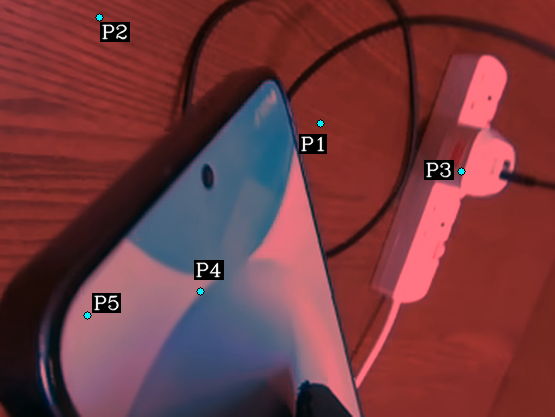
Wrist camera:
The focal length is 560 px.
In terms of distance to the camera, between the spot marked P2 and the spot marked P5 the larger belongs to the spot marked P2.
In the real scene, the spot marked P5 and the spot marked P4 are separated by 0.021 metres, point to point.
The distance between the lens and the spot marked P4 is 0.071 metres.
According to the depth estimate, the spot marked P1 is 0.380 metres from the camera.
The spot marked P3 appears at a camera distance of 0.436 metres.
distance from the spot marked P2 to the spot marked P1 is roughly 0.175 metres
